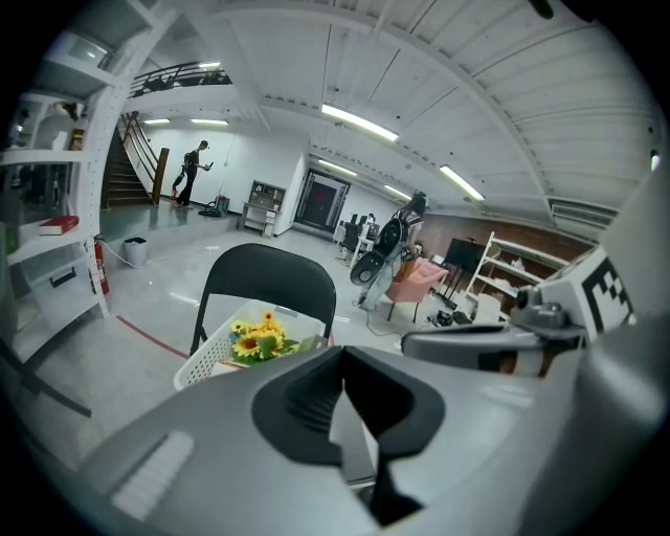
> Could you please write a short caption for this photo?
A wide-angle view of a bright indoor workspace, with a gripper in the foreground and furniture around the room.
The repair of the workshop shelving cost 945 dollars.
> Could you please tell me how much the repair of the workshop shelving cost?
The repair of the workshop shelving cost 945 dollars.
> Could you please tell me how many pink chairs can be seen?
One pink chair.
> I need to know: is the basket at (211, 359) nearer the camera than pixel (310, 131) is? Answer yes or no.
Yes.
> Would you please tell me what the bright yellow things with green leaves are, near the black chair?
They are yellow flowers that look like sunflowers.
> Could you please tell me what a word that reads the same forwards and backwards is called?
A word that reads the same forwards and backwards is called a palindrome.
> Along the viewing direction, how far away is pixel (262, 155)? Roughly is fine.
About 326 cm.
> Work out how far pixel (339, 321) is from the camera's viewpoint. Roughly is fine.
About 160 cm.
